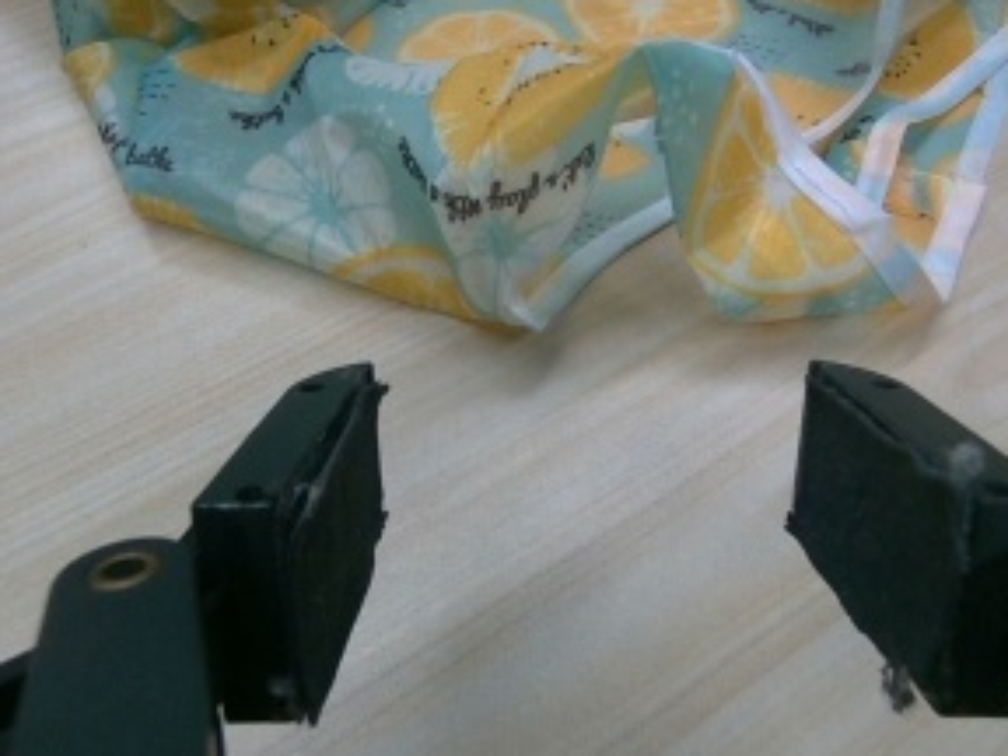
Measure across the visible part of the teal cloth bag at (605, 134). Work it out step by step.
True span ≈ 23.2 cm
Opposite edges: (99, 134), (995, 134)
Span in pixels = 995 - 99 = 896 px
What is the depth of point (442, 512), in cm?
14.7
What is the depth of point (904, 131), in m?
0.20
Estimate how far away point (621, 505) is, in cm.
14.7
